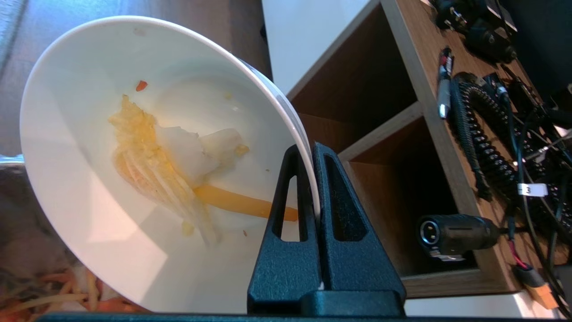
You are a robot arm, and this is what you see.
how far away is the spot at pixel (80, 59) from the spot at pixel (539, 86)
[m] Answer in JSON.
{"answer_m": 0.753}
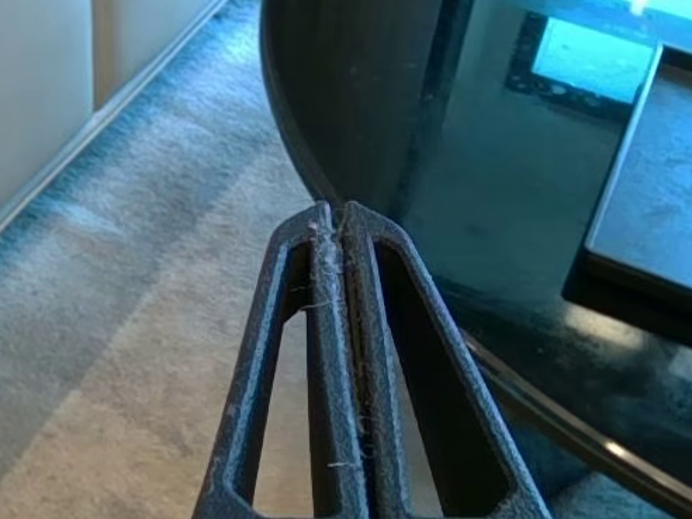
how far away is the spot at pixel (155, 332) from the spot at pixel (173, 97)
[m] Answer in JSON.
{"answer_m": 0.442}
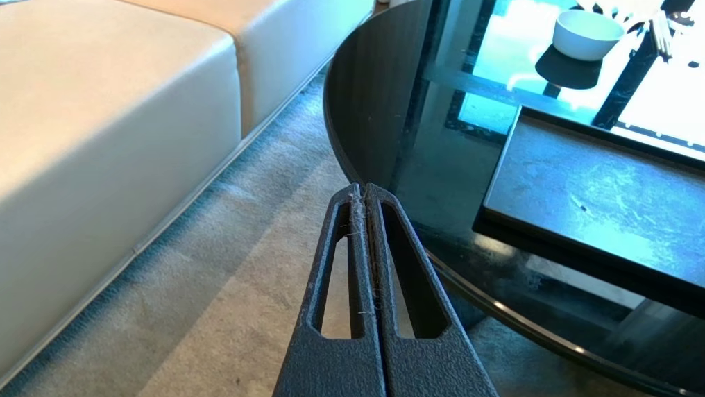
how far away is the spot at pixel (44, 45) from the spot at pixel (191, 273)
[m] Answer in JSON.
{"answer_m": 0.510}
